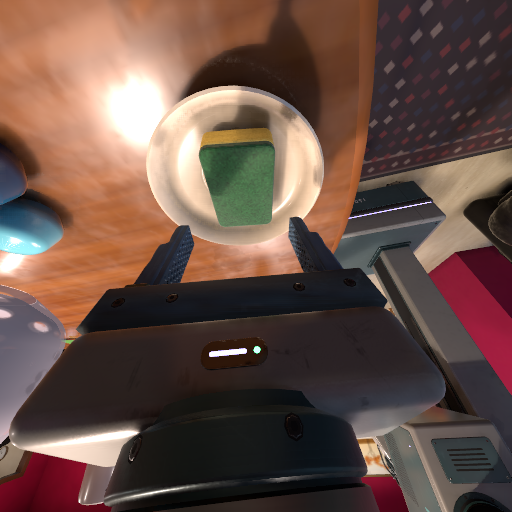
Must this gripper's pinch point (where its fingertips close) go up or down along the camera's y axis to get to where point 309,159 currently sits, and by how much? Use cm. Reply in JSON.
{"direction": "up", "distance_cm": 7.1}

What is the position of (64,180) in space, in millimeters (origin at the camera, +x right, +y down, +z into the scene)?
(-212, -83, 200)

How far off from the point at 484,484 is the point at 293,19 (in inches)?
33.76

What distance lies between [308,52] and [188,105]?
0.099 m

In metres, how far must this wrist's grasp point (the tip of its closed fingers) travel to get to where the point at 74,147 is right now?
0.181

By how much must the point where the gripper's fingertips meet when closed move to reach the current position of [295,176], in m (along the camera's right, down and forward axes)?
(0.058, -0.067, 0.041)

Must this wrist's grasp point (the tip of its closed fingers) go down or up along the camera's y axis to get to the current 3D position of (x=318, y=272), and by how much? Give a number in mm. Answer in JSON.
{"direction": "down", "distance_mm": 30}

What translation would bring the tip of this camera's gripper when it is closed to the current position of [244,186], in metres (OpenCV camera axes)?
(0.002, -0.046, 0.016)

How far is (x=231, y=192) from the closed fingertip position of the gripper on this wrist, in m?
0.048

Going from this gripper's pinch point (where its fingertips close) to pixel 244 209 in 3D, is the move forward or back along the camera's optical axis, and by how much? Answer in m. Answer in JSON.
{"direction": "forward", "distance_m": 0.041}

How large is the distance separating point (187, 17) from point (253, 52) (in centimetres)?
4.6

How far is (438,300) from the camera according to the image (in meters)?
0.656

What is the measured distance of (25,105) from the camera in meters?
0.147

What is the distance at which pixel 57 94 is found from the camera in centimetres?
14.3

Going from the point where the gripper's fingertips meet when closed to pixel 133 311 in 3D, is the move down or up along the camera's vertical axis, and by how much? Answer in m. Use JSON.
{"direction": "down", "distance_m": 0.043}

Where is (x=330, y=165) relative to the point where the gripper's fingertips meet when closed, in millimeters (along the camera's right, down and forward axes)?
(100, -83, 49)

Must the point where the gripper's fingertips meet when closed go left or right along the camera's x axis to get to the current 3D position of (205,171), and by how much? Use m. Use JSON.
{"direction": "left", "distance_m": 0.032}

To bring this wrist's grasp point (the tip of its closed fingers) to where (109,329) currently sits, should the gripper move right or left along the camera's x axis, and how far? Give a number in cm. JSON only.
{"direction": "left", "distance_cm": 3.7}

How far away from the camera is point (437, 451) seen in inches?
17.04

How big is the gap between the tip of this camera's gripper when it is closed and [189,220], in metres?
0.095
